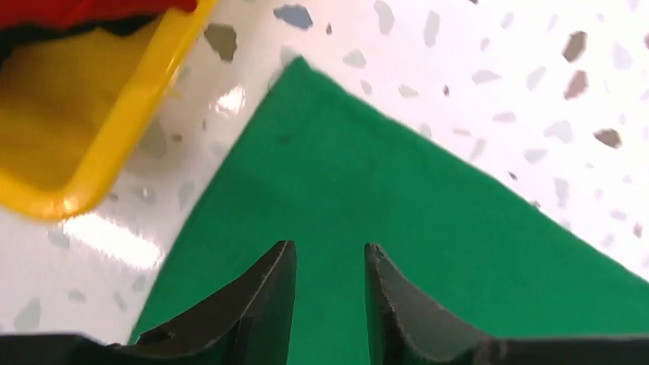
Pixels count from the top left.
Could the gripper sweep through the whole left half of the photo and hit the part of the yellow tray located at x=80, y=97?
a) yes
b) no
a

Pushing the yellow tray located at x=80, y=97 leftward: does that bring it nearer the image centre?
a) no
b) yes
a

